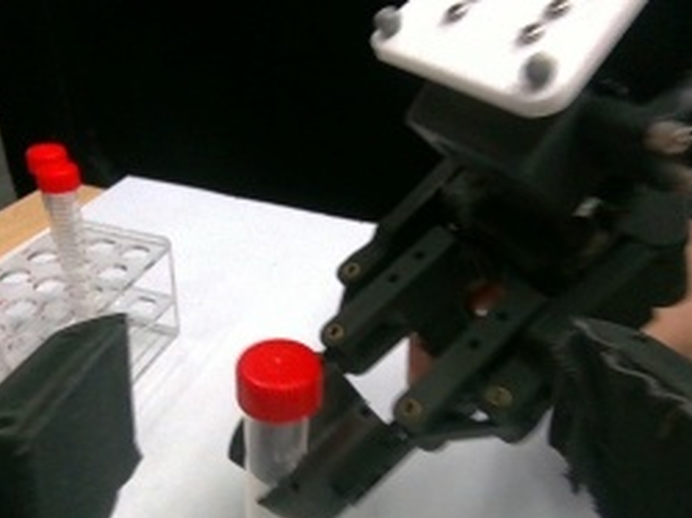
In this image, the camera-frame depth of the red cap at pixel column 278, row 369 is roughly 0.147 metres.
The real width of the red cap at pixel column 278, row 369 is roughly 0.020 metres.
